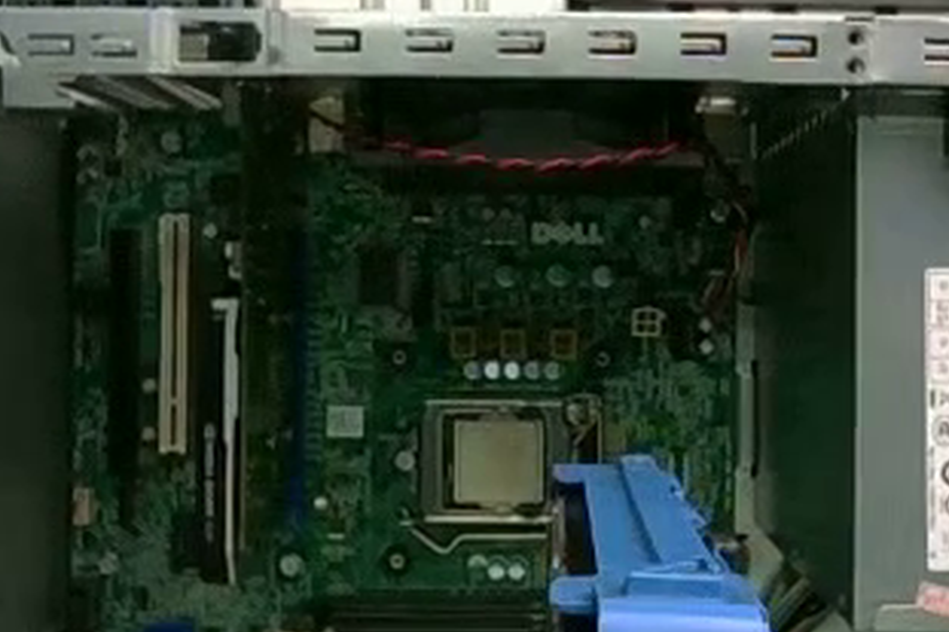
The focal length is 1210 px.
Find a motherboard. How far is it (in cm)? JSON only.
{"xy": [349, 343], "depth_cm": 44.1}
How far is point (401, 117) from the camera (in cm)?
30.6
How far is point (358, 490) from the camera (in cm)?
44.1
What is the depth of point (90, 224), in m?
0.439
